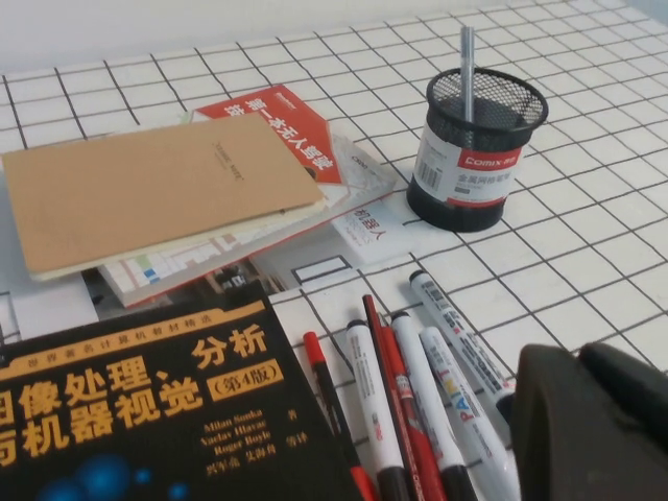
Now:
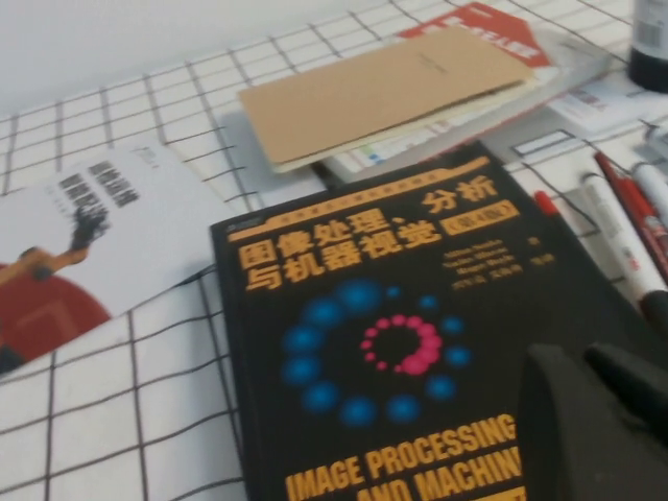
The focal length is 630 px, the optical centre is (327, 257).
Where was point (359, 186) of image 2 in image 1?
[126, 322]
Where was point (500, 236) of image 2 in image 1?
[262, 406]
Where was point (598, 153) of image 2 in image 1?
[367, 295]
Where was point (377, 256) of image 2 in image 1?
[131, 424]
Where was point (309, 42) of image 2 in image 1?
[101, 87]
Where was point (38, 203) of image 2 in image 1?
out of view
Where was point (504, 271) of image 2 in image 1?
[259, 453]
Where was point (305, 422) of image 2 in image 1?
out of view
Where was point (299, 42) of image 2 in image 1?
[89, 84]
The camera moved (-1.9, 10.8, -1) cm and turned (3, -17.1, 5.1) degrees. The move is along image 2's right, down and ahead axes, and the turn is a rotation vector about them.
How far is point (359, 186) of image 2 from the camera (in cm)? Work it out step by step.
Same point in image 1: (126, 322)
Lens distortion: small
Without the rotation = (126, 322) rotated by (-3, 17.1, -5.1) degrees = (327, 361)
Shift in y = 361 − 186 = 175 px
Pixels from centre = 361 − 257 = 104 px
Depth = (focal length × move down − pixels from centre × move ahead) ÷ shift = (630 × 10.8 − 104 × (-1)) ÷ 175 = (6804 − (-104)) ÷ 175 = 6908 ÷ 175 = 39.5 cm
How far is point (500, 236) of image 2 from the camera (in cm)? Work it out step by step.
Same point in image 1: (262, 406)
Lens distortion: small
Without the rotation = (262, 406) rotated by (-3, 17.1, -5.1) degrees = (468, 441)
Shift in y = 441 − 236 = 205 px
Pixels from centre = 441 − 257 = 184 px
Depth = (focal length × move down − pixels from centre × move ahead) ÷ shift = (630 × 10.8 − 184 × (-1)) ÷ 205 = (6804 − (-184)) ÷ 205 = 6988 ÷ 205 = 34.1 cm
